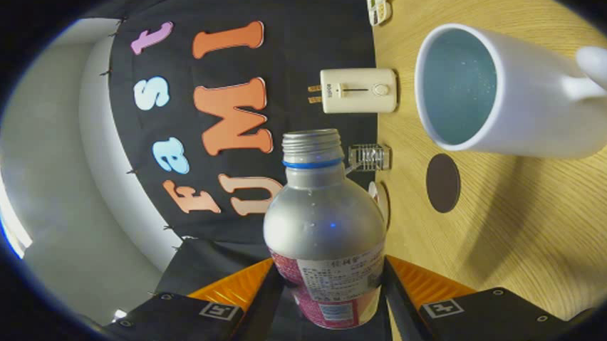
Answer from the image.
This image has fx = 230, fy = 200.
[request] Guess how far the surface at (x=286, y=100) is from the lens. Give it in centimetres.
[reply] Estimated at 81.7 cm.
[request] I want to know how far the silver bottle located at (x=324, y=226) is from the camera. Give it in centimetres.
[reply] Close to 9.6 cm.
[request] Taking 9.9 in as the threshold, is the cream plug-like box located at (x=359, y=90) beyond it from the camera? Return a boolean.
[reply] True
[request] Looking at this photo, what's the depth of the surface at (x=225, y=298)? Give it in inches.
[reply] The surface at (x=225, y=298) sits about 3.5 in away.
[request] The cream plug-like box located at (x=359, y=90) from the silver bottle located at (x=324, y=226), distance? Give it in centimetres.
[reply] Looks like 45.1 cm.
